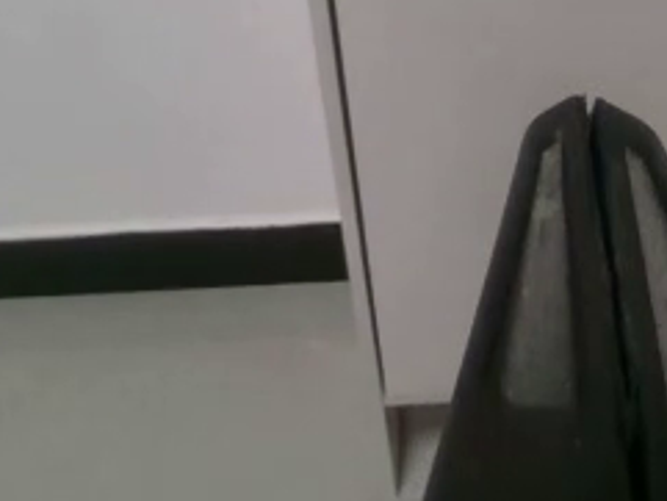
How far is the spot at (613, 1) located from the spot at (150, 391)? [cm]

The straight-line distance between the spot at (613, 1) and the spot at (150, 391) is 56.7 cm.

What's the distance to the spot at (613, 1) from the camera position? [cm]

In camera coordinates, the spot at (613, 1) has a depth of 40.8 cm.

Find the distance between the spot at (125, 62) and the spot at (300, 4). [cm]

From the spot at (125, 62) to the spot at (300, 4) it is 15.0 cm.

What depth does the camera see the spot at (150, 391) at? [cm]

The depth of the spot at (150, 391) is 84.0 cm.

